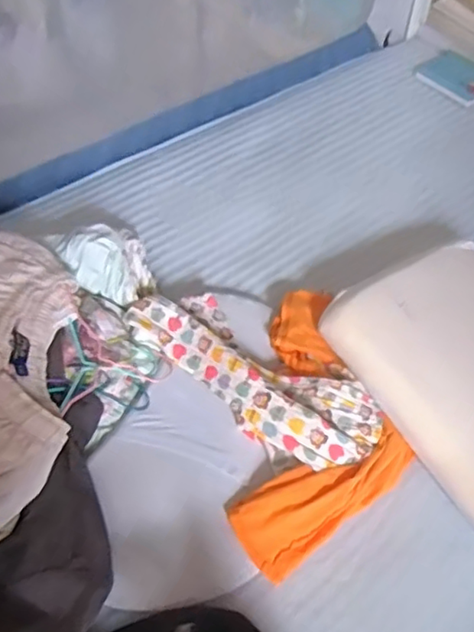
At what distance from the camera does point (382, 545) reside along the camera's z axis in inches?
33.38

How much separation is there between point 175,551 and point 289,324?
401mm

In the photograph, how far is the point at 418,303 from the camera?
971 millimetres

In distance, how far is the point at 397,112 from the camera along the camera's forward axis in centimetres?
146.2

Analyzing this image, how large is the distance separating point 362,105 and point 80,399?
98.8 cm

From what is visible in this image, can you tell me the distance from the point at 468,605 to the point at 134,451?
51.6 cm

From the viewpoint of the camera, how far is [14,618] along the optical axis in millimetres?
727

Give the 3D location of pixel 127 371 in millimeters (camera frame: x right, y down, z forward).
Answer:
(-161, 87, 927)

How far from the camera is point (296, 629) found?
2.515ft

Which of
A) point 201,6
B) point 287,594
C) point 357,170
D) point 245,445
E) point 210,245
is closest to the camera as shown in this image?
point 287,594

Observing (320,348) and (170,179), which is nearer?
(320,348)

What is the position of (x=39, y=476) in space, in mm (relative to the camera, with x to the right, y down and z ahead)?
(-248, 206, 777)

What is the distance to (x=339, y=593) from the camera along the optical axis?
0.804 metres

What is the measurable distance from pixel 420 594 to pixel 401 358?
351 mm

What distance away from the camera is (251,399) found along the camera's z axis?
87.9cm

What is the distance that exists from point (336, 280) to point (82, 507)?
63.8 cm

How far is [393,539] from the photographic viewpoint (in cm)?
85.3

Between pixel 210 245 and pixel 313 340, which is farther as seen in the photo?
pixel 210 245

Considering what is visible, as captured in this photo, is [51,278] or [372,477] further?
[51,278]

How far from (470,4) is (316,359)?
113.6 cm

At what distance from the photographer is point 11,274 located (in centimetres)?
94.2

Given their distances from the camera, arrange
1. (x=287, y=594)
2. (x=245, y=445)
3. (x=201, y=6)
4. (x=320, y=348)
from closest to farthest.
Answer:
(x=287, y=594) → (x=245, y=445) → (x=320, y=348) → (x=201, y=6)

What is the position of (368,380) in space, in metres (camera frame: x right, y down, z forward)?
(0.205, 0.104, 0.937)
